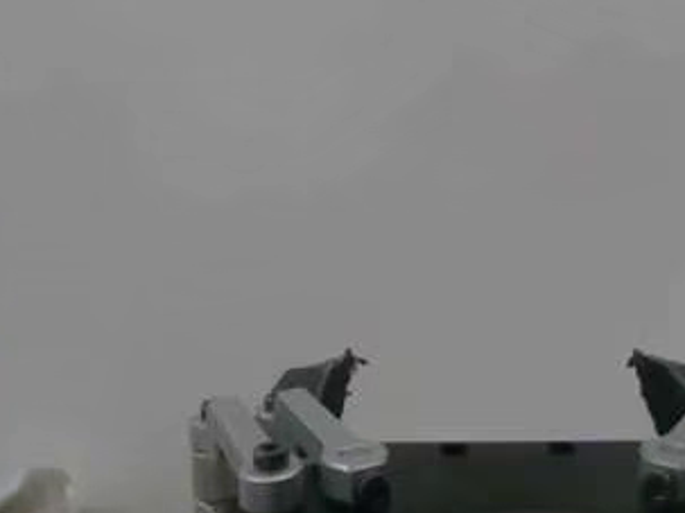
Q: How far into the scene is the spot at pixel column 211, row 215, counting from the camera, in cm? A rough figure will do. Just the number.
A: 68
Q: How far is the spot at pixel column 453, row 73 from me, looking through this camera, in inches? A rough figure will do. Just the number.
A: 24
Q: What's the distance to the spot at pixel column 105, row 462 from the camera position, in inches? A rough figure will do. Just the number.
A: 29
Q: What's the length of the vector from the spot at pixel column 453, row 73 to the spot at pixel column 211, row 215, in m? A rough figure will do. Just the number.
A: 0.25
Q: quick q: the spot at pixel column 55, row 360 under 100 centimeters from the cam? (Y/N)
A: Y
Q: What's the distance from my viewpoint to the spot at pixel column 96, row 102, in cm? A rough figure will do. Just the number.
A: 69
